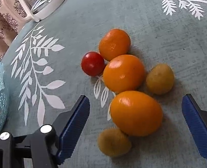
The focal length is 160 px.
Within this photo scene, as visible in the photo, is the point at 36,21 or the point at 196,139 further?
the point at 36,21

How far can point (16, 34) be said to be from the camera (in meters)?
0.77

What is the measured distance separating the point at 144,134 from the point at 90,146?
6.4 centimetres

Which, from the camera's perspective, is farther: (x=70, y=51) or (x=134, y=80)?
(x=70, y=51)

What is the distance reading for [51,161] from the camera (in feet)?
0.20

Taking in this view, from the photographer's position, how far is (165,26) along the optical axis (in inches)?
6.91

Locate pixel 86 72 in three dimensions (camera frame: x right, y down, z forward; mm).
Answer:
(-20, -14, 190)

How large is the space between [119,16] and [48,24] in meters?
0.23

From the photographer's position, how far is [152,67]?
16.0 cm

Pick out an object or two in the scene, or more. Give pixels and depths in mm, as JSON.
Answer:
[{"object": "red tomato", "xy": [92, 63], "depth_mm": 184}]

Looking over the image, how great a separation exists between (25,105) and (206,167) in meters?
0.27

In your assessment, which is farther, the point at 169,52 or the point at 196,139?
the point at 169,52

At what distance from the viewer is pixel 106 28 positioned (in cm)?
23.5

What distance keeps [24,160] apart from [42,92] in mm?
113

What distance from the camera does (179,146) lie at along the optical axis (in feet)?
0.36

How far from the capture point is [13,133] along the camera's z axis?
0.760 feet

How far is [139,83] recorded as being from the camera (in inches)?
5.74

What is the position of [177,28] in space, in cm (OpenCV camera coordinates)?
(8.8, -6.6, 16.4)
